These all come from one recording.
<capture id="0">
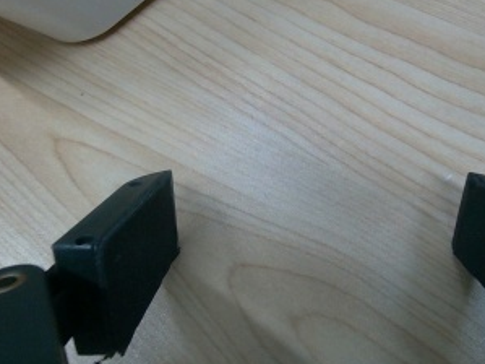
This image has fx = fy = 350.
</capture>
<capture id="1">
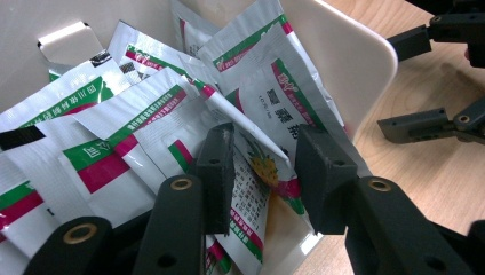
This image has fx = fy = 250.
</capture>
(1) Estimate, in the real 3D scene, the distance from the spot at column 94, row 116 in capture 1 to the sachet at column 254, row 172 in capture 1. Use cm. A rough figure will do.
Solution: 6 cm
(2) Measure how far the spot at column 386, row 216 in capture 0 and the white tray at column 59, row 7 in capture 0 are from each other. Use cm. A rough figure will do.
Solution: 13 cm
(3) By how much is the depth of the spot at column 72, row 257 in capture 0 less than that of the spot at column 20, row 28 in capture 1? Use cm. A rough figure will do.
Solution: 5 cm
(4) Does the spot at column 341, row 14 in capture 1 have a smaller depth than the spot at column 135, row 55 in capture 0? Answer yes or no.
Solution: yes
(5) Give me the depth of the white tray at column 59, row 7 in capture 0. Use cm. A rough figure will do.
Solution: 13 cm
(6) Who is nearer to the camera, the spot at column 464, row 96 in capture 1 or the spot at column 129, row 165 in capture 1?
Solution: the spot at column 129, row 165 in capture 1
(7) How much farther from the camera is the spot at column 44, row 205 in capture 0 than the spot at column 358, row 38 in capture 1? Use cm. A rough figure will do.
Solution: 3 cm
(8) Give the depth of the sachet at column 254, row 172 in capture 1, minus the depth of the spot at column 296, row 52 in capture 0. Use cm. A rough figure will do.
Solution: -3 cm
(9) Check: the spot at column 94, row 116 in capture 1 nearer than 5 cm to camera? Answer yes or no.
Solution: no
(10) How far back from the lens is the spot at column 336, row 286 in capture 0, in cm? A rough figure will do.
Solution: 9 cm
